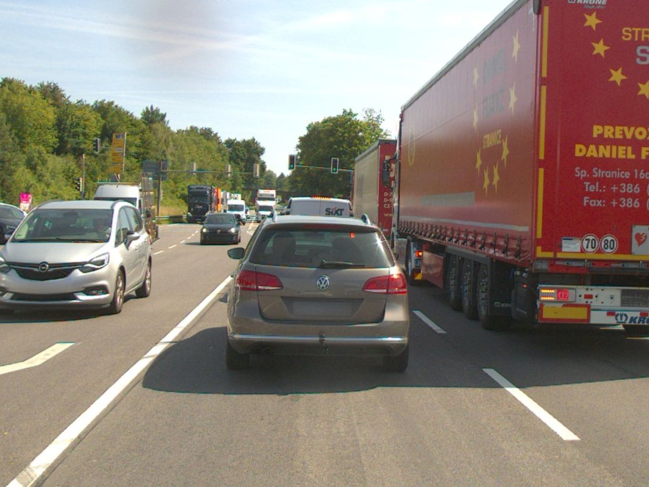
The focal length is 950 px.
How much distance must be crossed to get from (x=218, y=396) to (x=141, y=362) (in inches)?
76.4

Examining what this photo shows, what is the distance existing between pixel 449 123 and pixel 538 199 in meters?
6.48

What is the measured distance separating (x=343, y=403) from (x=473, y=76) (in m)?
7.38

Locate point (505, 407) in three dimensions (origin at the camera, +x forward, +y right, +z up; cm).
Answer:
(759, 144, -125)

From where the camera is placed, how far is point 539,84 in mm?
10111

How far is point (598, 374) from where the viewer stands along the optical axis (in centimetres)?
943

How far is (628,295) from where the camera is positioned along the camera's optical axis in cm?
1044

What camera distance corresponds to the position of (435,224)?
17.7 meters

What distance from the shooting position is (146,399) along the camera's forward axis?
25.3 ft

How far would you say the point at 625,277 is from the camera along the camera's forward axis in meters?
12.7

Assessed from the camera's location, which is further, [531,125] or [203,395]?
[531,125]

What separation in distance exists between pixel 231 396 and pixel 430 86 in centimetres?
1171

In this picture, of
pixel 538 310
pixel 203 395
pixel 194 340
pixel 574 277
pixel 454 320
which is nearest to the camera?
pixel 203 395

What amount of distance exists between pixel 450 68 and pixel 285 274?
28.8ft

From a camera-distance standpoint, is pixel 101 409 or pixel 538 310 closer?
pixel 101 409

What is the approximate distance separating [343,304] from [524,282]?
277cm

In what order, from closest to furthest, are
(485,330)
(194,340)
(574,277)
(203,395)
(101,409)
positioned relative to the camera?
1. (101,409)
2. (203,395)
3. (194,340)
4. (485,330)
5. (574,277)

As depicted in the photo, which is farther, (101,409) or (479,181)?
(479,181)

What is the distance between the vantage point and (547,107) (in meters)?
10.0

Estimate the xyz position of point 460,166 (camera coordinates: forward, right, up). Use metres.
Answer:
(14.92, 2.15, 1.15)

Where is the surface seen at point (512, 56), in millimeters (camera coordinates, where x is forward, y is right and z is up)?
(11165, 2240, 2114)

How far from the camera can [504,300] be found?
1255cm

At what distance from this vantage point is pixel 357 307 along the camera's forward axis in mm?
8368
